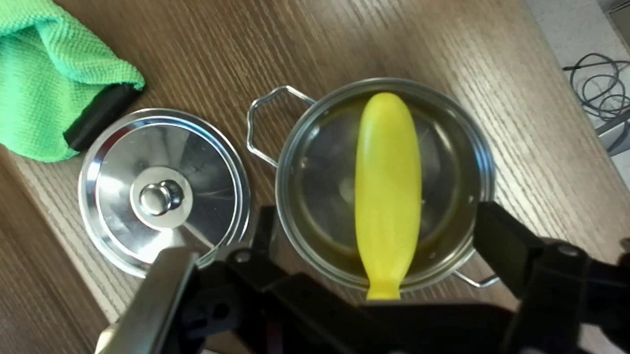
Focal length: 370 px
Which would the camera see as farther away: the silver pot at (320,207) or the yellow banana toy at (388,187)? The silver pot is more distant.
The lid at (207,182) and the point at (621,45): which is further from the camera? The point at (621,45) is deeper.
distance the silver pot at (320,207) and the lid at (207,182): Looks like 2.6in.
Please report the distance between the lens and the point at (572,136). 7.9in or so.
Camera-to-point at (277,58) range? I'd say 8.2in.
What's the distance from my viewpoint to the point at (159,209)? Depth: 8.5in.
